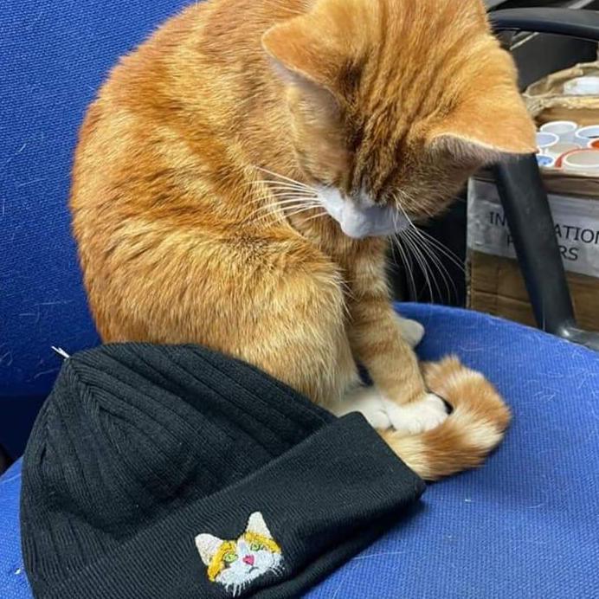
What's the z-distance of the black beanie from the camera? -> about 0.61 m
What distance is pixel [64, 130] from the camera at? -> about 0.72 m
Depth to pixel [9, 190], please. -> about 0.70 m
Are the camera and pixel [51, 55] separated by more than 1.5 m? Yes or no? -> no
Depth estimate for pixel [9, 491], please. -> about 0.67 m
